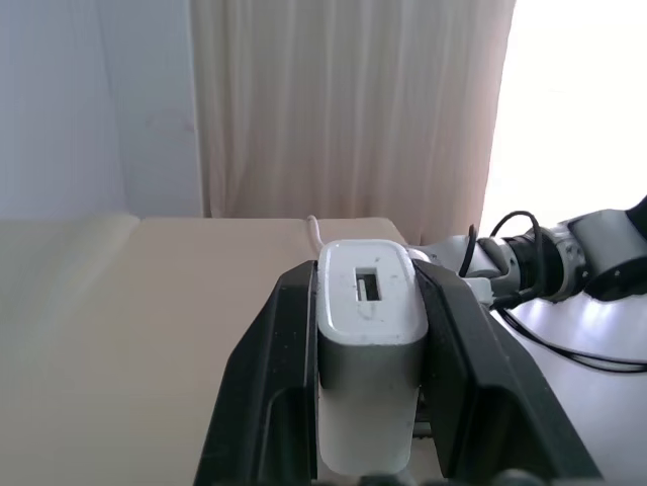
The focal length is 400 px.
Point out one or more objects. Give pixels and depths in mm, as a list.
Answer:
- charger (366, 344): 72 mm

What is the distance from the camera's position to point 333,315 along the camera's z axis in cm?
7.7

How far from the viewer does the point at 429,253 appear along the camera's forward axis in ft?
1.09

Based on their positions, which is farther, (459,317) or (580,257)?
(580,257)

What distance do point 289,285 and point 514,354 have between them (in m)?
0.04

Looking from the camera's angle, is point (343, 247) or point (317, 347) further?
point (343, 247)

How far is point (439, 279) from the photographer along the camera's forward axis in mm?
83

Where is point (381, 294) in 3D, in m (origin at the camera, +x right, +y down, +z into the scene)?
(0.012, 0.010, 0.082)

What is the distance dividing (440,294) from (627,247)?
306mm

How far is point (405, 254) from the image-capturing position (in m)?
0.10

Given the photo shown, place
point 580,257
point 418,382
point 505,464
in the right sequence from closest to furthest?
point 505,464 → point 418,382 → point 580,257

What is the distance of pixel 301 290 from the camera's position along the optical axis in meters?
0.08

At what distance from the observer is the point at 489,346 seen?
0.211 feet

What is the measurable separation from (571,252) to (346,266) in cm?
29.4

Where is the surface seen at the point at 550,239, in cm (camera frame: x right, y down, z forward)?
(18.2, -0.4, 32.0)

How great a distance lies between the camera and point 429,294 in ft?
0.26

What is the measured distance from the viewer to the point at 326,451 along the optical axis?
9.4 centimetres

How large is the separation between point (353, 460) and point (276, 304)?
4.5cm
